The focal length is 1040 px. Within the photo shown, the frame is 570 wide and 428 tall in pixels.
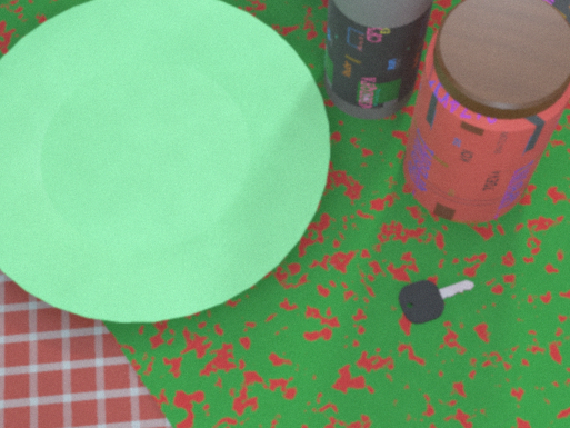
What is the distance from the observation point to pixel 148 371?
0.634 metres

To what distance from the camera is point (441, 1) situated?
743 millimetres

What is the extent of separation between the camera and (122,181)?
682 mm

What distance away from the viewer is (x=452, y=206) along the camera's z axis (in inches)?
25.53

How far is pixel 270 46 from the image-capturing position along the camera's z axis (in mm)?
713

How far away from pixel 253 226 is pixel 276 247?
0.022 metres

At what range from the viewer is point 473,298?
0.653 meters

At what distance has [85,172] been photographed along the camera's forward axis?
68.5cm

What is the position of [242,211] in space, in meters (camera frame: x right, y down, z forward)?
(-0.027, -0.001, 0.670)

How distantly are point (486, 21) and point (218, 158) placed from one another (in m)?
0.209

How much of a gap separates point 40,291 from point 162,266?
0.078m

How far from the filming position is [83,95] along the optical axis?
710mm

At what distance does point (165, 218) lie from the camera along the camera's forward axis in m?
0.672

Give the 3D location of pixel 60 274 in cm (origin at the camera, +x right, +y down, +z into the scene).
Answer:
(-14.1, 3.8, 64.7)

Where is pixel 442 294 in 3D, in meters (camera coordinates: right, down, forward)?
(0.098, 0.050, 0.651)
